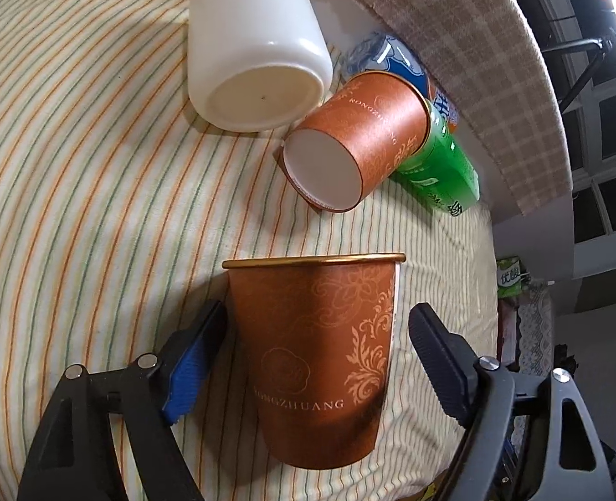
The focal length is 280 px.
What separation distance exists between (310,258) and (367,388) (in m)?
0.051

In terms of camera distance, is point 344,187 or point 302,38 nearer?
point 302,38

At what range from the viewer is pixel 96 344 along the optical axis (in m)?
0.085

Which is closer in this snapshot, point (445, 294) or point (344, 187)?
point (344, 187)

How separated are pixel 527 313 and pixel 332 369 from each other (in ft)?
4.009

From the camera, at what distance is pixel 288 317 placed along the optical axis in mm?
84

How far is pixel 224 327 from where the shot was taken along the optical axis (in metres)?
0.115

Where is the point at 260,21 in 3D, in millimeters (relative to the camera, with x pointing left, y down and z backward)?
(20, -94, -86)

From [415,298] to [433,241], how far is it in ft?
0.250

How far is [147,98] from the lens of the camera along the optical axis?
0.114 meters

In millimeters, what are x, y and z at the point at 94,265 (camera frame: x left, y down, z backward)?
(88, 8, -91)

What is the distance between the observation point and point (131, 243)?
0.103 meters

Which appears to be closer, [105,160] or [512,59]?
[105,160]

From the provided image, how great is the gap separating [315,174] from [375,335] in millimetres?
93

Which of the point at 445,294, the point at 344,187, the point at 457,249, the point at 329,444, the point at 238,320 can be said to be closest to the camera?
the point at 329,444

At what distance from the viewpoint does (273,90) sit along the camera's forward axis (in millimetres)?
110

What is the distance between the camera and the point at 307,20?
0.102m

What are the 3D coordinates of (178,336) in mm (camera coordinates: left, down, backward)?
(46, 31, -89)

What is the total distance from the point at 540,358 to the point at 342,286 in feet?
4.069

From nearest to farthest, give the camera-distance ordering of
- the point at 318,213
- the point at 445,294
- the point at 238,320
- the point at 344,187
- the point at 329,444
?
the point at 329,444 < the point at 238,320 < the point at 344,187 < the point at 318,213 < the point at 445,294

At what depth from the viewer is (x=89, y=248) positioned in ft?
0.296

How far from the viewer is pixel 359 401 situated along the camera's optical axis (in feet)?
0.285
